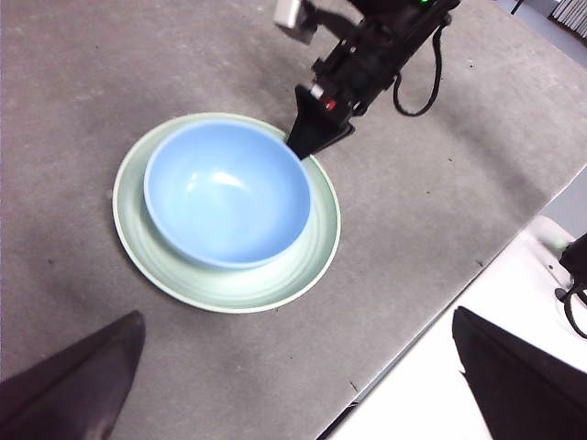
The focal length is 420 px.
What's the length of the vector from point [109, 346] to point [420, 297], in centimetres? Point [109, 346] and point [420, 297] sit about 37.3cm from each other.
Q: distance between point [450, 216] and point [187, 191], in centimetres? The Euclidean distance from point [450, 216] to point [187, 191] measures 31.1cm.
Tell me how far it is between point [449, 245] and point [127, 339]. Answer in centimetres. The vector from point [449, 245] to point [127, 339] has a length of 43.0cm.
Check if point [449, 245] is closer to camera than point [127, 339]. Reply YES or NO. NO.
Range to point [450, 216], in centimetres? Point [450, 216] has a depth from the camera of 50.8cm.
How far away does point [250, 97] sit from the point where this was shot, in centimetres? The range from the camera to point [250, 97] is 53.6cm.
